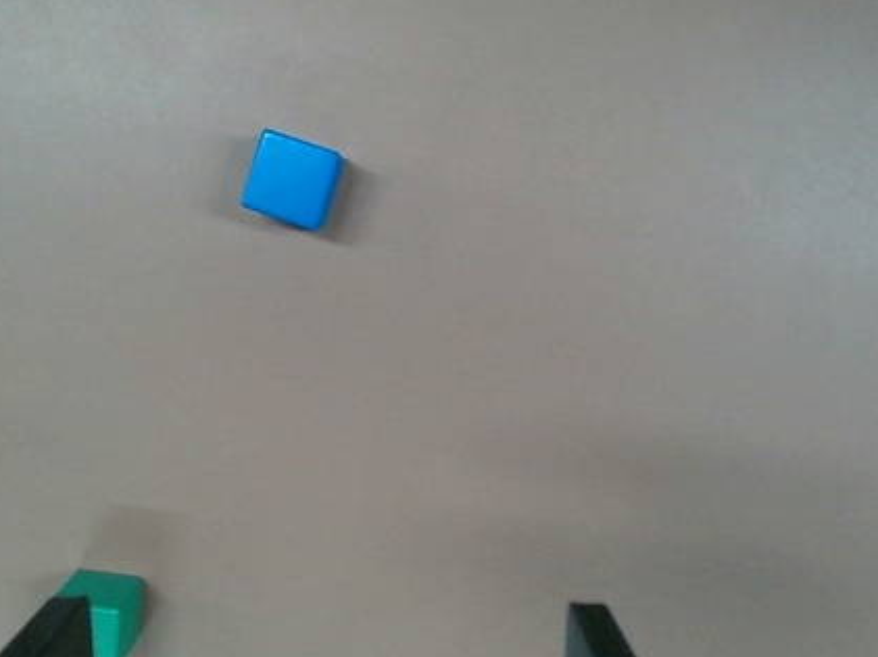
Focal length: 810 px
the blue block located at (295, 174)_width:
2.1 inches
